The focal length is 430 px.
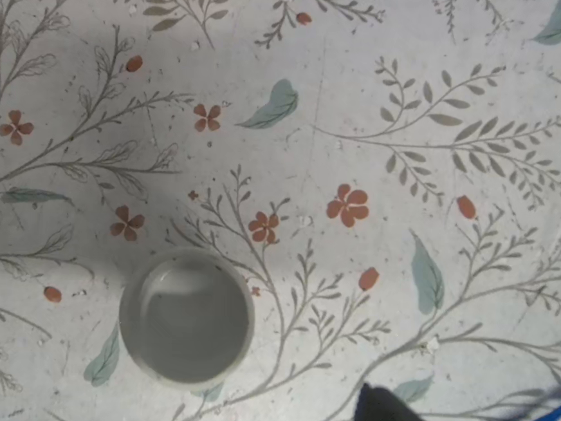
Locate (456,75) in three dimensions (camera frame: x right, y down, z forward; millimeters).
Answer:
(70, -54, 208)

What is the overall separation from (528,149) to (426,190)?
45 millimetres

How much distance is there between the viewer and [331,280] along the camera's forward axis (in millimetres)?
197

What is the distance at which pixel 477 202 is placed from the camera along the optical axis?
211mm

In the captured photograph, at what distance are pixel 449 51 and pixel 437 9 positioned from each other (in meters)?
0.018

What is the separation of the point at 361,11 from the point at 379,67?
0.93 inches

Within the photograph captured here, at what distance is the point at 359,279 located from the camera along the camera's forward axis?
0.655ft

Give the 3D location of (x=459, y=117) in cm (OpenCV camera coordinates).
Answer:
(7.1, -3.8, 20.9)

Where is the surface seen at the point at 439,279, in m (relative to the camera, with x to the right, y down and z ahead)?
(0.060, 0.025, 0.208)

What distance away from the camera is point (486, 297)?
0.698 ft

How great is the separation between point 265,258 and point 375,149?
63 millimetres

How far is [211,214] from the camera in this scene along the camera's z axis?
0.604 feet

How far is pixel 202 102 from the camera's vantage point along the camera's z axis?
0.182 m

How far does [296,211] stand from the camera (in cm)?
19.3

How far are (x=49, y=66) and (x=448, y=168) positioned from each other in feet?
0.569

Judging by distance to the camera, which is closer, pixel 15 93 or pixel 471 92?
pixel 15 93

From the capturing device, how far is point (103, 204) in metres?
0.173

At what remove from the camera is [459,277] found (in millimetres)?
210

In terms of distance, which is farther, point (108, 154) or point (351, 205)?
point (351, 205)

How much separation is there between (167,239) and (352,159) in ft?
0.276

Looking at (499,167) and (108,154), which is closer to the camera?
(108,154)
